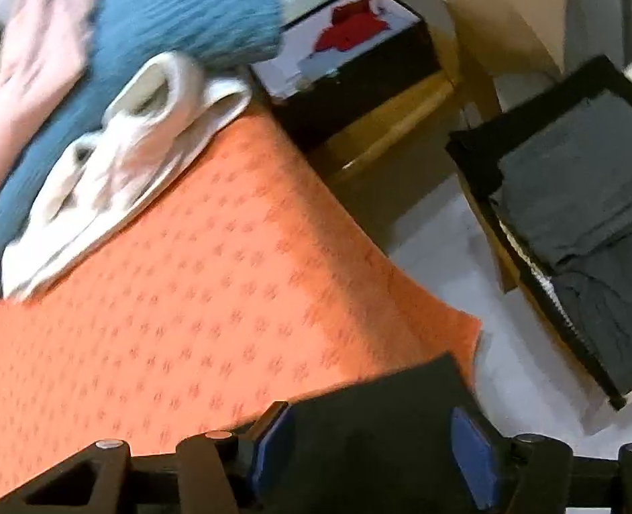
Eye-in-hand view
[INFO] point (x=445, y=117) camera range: 84.2 cm
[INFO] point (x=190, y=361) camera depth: 29.5 cm
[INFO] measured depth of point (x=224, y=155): 38.0 cm
